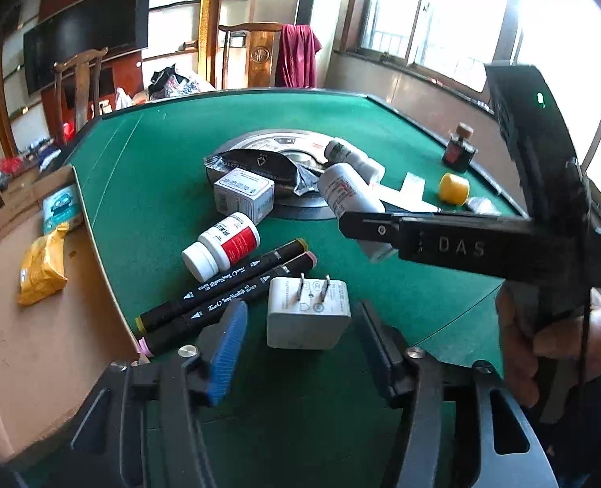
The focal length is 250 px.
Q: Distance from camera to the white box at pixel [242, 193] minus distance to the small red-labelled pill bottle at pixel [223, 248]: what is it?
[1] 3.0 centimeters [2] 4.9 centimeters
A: 1
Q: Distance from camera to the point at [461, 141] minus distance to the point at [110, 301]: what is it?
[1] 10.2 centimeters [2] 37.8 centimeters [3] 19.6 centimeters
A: 3
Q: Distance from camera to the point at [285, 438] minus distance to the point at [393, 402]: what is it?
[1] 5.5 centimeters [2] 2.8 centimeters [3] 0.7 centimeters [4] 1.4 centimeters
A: 1
